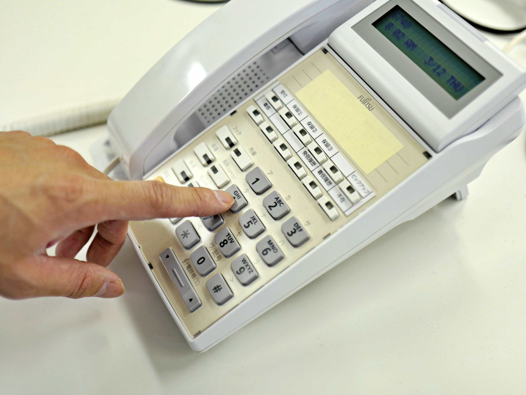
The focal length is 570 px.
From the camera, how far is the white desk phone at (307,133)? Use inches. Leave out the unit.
12.0
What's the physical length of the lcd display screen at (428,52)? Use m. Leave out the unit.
0.059
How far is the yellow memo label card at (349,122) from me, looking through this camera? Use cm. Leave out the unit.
29.7
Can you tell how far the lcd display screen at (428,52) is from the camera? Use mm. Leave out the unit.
292
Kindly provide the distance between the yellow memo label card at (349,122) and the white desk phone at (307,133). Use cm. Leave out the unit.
2.3
